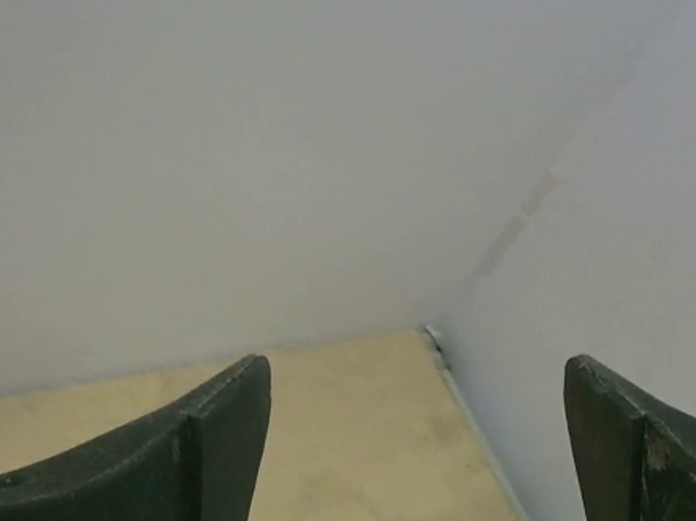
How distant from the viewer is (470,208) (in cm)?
67.9

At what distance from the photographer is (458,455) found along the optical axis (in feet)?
2.321

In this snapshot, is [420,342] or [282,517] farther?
[420,342]

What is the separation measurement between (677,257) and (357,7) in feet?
1.201

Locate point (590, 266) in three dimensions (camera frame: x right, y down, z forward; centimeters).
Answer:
(26.1, 0.6, 64.7)

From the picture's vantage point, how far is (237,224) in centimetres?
55.4

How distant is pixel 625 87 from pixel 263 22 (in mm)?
376

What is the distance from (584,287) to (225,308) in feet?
1.244

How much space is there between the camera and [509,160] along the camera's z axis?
637 millimetres

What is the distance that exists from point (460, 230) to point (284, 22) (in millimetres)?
351

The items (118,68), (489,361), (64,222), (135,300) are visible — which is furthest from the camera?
(489,361)

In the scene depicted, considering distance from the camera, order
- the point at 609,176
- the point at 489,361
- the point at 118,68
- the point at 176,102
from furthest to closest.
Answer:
1. the point at 489,361
2. the point at 609,176
3. the point at 176,102
4. the point at 118,68

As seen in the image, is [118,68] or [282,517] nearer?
[118,68]

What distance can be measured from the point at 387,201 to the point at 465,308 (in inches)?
11.26

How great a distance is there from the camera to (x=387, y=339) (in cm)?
79.1

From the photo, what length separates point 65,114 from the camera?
1.371 feet

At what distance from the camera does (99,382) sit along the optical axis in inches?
24.92

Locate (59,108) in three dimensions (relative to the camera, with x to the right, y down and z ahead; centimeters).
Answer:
(-17.7, -9.3, 41.2)

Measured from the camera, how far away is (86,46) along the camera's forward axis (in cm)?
38.9

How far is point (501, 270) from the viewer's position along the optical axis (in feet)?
2.543

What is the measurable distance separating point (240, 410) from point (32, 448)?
1.745 feet

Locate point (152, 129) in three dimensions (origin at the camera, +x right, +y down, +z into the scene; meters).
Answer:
(-0.132, -0.089, 0.449)

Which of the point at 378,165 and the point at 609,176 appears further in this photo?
the point at 609,176
